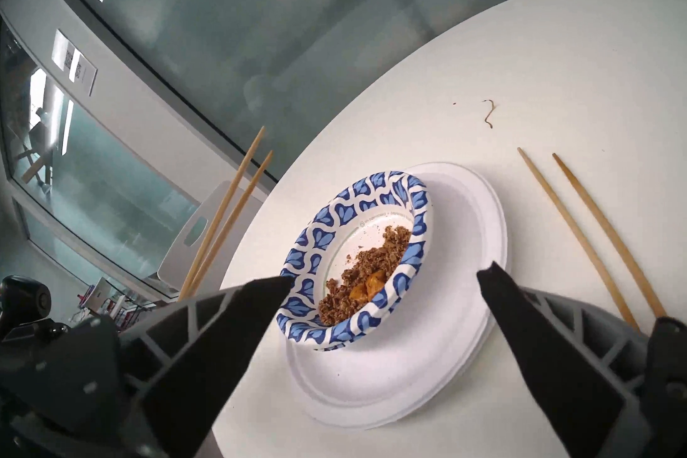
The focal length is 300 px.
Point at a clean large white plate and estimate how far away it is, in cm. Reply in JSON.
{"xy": [362, 385], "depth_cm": 22.3}
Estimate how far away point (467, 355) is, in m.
0.171
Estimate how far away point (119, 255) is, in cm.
296.6
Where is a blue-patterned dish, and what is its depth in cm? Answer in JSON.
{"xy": [385, 199], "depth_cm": 32.2}
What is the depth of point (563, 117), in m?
0.286
